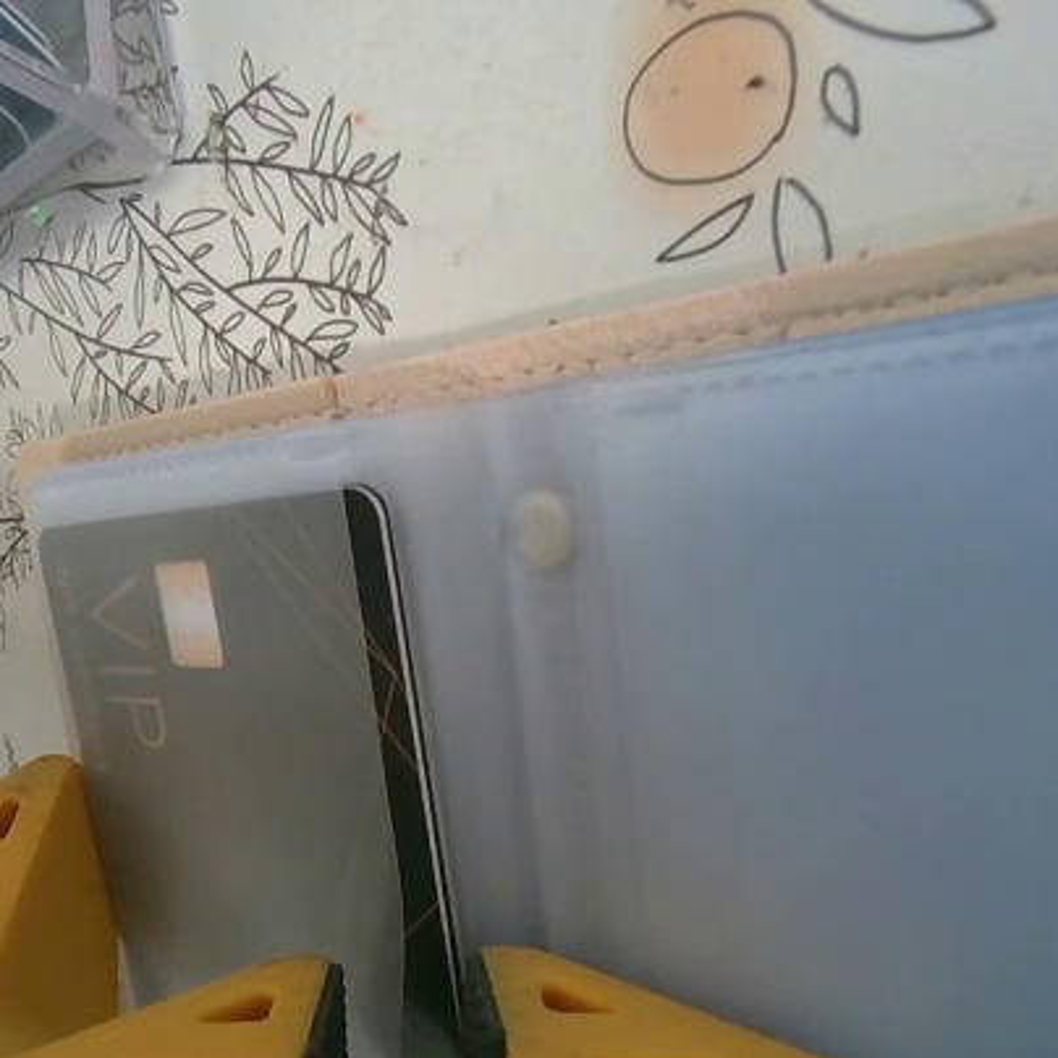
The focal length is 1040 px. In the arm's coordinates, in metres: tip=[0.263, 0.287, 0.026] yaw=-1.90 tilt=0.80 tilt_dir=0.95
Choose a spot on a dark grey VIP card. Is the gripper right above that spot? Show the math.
Dark grey VIP card: pixel (229, 760)
Spot straight below the gripper: (443, 980)
Error right in the image ≈ -0.028 m
Error up in the image ≈ 0.015 m
Image right, in the arm's axes = (cos(yaw), sin(yaw)) = (cos(-1.90), sin(-1.90)) = (-0.323, -0.946)
Image up, in the arm's axes = (-sin(yaw), cos(yaw)) = (0.946, -0.323)
Move = error right * image right + error up * image up = -0.028 * (-0.323, -0.946) + 0.015 * (0.946, -0.323) = (0.023, 0.022) m
New position = tip + move = (0.263, 0.287) + (0.023, 0.022) = (0.286, 0.309) m
Distance to move = sqrt(0.023^2 + 0.022^2) = 0.032 m
Lined up (within 0.02 m)? 0.032 >= 0.02, so no
